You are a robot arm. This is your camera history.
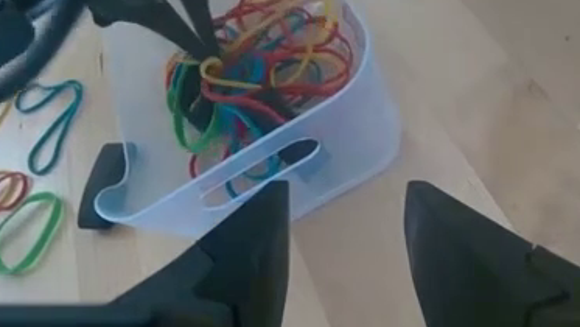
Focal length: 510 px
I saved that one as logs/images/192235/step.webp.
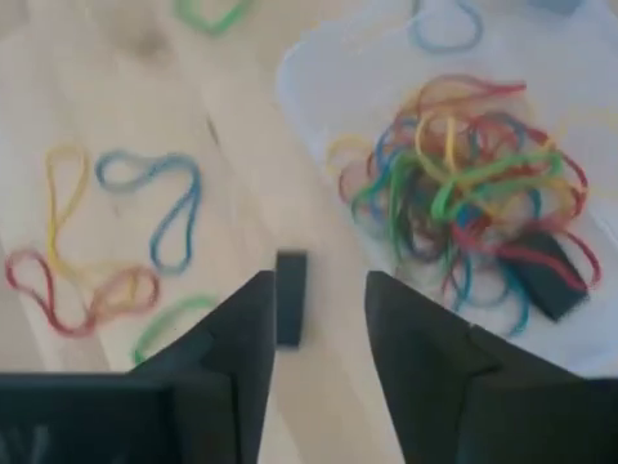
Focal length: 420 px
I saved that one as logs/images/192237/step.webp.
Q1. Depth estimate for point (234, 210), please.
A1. about 27.9 centimetres

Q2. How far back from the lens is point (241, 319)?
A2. about 7.8 centimetres

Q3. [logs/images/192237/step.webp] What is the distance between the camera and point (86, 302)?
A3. about 28.2 centimetres

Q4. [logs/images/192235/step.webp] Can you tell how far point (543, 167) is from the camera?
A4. about 22.0 centimetres

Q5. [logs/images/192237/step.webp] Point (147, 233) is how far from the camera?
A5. about 28.4 centimetres

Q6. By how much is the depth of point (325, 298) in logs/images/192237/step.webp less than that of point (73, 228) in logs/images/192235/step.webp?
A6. 7.7 centimetres

